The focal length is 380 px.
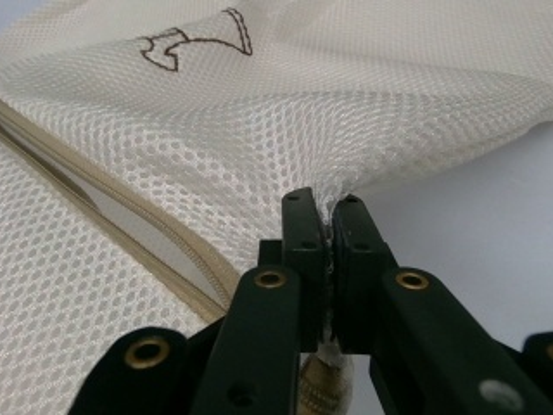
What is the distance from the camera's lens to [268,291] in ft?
0.23

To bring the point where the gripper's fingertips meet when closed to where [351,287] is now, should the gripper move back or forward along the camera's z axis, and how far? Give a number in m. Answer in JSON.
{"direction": "back", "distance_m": 0.034}

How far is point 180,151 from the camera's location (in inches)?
5.67

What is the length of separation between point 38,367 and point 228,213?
7.4cm

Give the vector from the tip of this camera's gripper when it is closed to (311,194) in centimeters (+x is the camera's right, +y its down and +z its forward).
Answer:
(-0.1, -1.0, 0.2)

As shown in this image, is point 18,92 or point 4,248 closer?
point 4,248

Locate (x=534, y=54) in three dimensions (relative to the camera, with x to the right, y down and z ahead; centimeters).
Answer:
(16.8, -9.9, 23.7)

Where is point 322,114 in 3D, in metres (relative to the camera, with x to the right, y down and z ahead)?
(0.019, -0.039, 0.157)

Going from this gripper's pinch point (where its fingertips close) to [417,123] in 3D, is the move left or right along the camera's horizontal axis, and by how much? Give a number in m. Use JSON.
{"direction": "right", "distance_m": 0.039}

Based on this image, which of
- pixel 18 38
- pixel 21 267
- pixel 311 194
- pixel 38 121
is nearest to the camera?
pixel 311 194

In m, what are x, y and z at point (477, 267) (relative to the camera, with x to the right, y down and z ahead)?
(0.094, 0.028, 0.173)

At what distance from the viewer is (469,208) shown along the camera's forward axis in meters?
0.19

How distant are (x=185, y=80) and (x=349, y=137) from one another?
0.15 metres

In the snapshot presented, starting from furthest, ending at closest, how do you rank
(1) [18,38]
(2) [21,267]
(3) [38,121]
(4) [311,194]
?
1. (1) [18,38]
2. (3) [38,121]
3. (2) [21,267]
4. (4) [311,194]

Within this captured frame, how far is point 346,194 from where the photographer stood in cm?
11.6

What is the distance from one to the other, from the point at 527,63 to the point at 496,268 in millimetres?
148

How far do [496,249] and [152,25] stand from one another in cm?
28.5

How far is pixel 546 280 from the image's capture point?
0.544ft

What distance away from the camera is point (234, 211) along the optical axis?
130 millimetres

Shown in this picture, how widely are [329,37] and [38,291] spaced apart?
23.6 cm

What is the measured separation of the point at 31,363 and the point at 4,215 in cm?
8.3

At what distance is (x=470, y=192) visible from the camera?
0.632 ft

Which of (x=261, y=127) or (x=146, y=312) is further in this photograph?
(x=261, y=127)

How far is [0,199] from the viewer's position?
0.17 meters

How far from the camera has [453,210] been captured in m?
0.19

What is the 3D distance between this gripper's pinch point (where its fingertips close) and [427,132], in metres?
0.06

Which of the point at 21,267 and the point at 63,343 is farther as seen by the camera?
the point at 21,267
